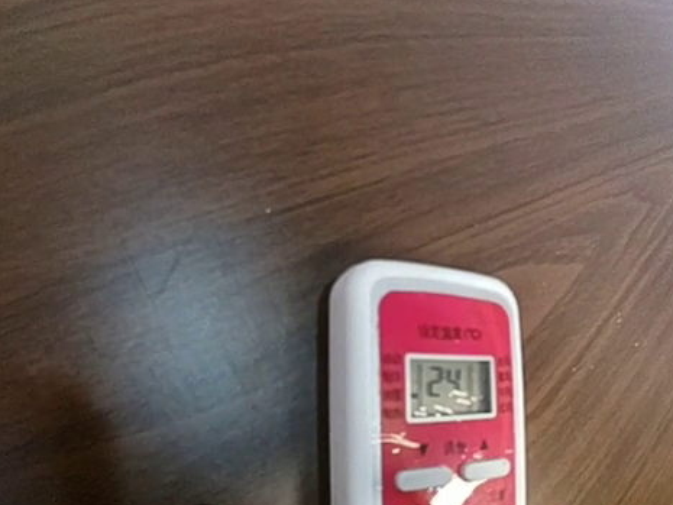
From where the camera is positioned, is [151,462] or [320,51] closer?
[151,462]

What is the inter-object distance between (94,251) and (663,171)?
0.281 meters

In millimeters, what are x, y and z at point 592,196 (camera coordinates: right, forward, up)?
(110, 190, 26)

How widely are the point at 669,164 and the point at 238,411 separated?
27.6 cm

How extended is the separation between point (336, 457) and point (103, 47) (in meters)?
0.120

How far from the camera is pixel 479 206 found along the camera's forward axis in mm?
156

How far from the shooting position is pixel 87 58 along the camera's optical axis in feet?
0.369

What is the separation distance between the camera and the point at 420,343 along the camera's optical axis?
0.366ft

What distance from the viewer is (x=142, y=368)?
9.9 centimetres

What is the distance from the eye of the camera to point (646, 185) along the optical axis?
219 millimetres

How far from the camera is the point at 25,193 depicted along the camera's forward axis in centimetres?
9.8

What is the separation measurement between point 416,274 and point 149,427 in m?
0.072

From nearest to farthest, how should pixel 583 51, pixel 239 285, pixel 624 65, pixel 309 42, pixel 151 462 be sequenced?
pixel 151 462, pixel 239 285, pixel 309 42, pixel 583 51, pixel 624 65

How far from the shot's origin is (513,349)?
12.4 centimetres

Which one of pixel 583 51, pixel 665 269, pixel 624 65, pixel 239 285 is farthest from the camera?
pixel 624 65

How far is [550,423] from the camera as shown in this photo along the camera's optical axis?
0.144 metres

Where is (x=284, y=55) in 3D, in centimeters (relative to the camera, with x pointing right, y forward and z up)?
(-1.6, 13.9, 5.9)

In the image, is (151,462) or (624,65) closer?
(151,462)

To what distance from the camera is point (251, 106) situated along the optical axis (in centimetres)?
12.9

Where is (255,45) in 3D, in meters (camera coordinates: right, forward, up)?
(-0.025, 0.136, 0.062)

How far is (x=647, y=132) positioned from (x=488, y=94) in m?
0.138

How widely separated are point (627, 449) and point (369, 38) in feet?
0.606

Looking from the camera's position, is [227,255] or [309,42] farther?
[309,42]
